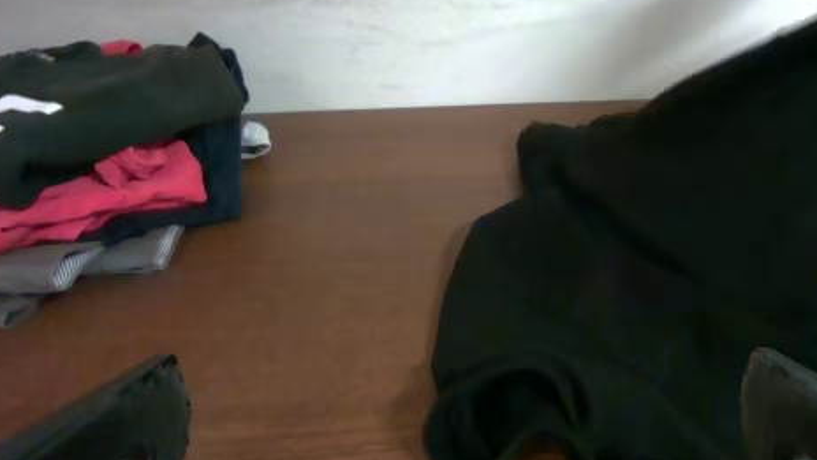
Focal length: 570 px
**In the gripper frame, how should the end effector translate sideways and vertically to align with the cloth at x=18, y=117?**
left: 10.7 in, down: 1.8 in

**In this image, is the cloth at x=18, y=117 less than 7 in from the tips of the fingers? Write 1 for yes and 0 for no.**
0

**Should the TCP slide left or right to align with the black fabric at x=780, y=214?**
right

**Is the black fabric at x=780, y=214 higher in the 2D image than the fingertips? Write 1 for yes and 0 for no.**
1

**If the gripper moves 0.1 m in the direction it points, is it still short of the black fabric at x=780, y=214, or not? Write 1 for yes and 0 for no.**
1

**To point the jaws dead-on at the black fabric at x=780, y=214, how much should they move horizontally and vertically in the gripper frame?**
right: 8.6 in, down: 4.9 in

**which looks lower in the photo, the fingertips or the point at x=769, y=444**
the point at x=769, y=444

